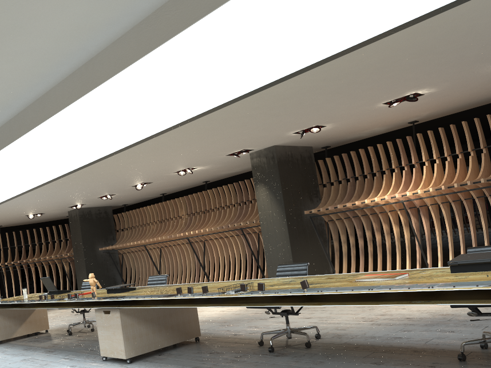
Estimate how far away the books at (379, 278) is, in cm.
393.8
